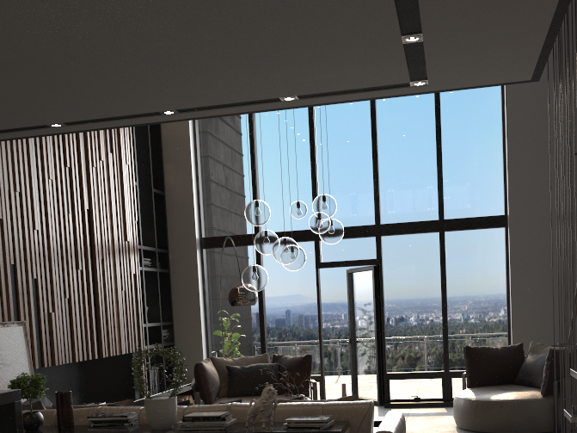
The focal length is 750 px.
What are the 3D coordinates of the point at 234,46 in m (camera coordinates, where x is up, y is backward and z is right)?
(0.76, -3.64, -0.25)

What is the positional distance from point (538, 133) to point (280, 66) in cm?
688

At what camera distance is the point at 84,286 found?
795 cm

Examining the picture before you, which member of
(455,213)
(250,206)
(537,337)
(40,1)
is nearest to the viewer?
(40,1)

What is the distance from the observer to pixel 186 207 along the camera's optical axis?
10958 mm

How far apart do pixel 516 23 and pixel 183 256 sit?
7.87 metres

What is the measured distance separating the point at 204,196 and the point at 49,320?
4.32 m

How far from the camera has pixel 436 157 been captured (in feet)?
34.6

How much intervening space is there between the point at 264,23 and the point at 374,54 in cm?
70

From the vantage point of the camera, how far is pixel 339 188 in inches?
425

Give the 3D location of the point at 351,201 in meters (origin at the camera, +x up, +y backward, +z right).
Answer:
(0.19, -10.73, 0.87)

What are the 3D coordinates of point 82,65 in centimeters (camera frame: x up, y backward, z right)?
(70, -379, -98)

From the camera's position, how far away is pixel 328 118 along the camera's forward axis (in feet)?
35.8

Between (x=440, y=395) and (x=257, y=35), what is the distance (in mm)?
7694

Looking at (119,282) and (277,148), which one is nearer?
(119,282)

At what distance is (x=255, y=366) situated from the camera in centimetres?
892

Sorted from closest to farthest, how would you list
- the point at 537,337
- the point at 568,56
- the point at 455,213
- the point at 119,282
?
the point at 568,56 < the point at 119,282 < the point at 537,337 < the point at 455,213

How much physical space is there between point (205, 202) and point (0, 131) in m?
6.28

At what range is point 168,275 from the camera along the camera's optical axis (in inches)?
428

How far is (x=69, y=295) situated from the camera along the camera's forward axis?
7.66 meters

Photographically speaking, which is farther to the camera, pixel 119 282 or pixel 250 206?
pixel 119 282

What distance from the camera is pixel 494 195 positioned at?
10323 mm
